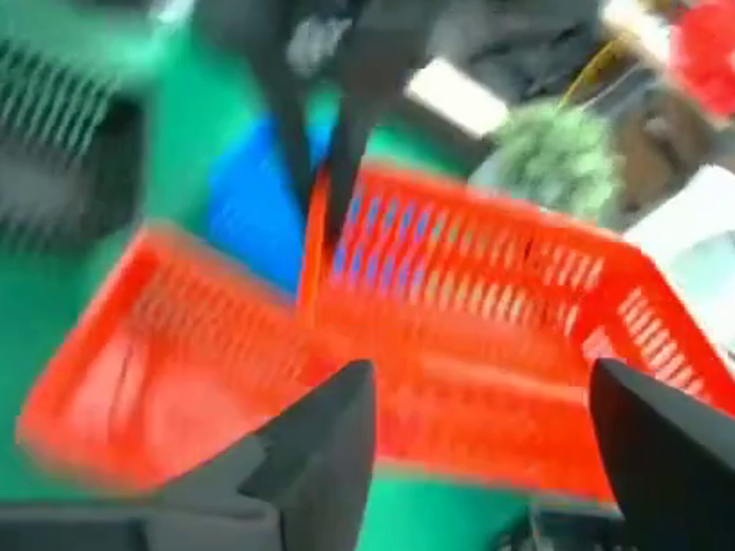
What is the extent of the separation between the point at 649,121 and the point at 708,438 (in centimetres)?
399.0

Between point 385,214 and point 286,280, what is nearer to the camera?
point 385,214

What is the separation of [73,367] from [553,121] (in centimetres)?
46.2

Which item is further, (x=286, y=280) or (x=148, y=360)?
(x=286, y=280)

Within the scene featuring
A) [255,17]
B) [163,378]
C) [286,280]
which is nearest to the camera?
[255,17]

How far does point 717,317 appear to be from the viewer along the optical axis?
3.35m

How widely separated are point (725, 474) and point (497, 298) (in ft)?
0.79

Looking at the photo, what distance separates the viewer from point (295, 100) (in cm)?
19.0

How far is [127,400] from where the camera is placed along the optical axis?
0.32 metres

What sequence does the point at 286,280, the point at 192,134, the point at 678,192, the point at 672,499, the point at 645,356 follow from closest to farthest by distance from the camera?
the point at 672,499 < the point at 645,356 < the point at 286,280 < the point at 192,134 < the point at 678,192

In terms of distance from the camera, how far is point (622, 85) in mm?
2969

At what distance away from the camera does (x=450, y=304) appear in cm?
29.7

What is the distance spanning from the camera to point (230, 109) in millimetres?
496

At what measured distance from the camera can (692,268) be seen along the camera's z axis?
353.8 centimetres

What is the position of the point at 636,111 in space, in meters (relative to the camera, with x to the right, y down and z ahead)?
(1.692, -1.033, 3.548)

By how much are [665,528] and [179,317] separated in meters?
0.30

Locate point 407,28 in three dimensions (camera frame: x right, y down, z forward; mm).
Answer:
(13, -78, 186)

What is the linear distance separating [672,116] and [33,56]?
3.78 meters

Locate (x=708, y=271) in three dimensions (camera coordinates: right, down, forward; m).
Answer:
(2.268, -0.024, 3.689)

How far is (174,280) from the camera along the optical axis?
32.3cm

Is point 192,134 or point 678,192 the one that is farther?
point 678,192

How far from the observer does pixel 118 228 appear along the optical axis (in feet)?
1.12

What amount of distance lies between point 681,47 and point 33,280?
9.550 feet
